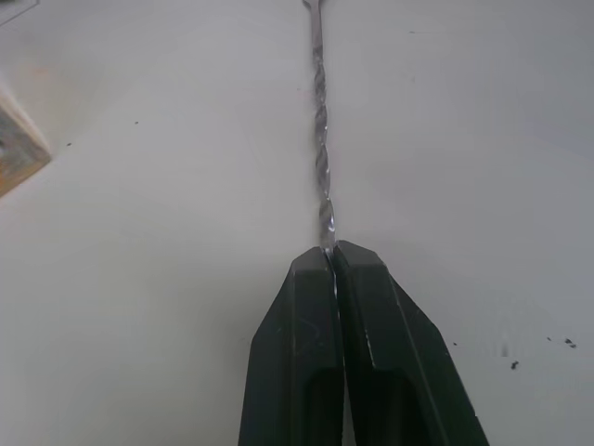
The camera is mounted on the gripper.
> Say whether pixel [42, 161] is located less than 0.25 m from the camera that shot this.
yes
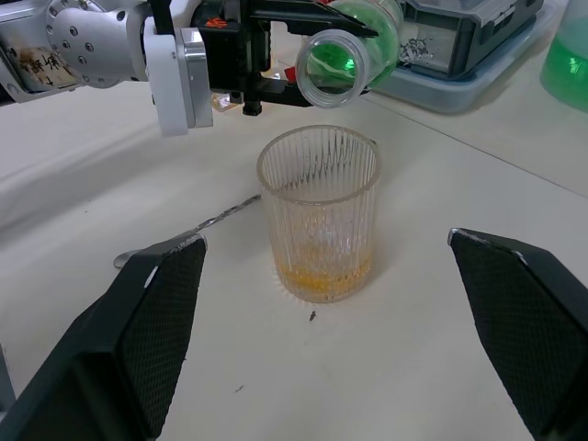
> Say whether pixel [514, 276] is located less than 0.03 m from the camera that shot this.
no
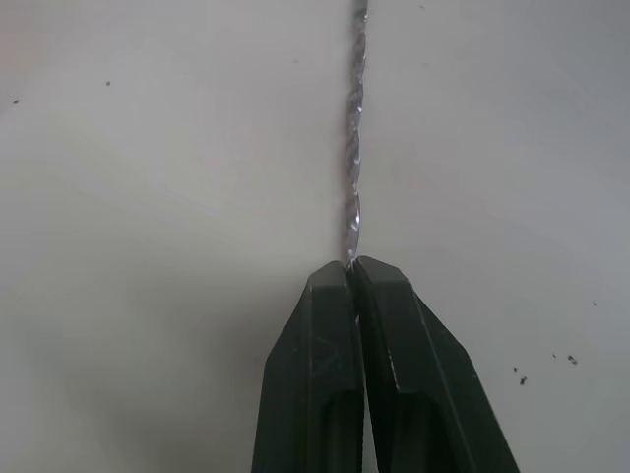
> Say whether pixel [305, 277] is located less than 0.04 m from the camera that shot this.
no
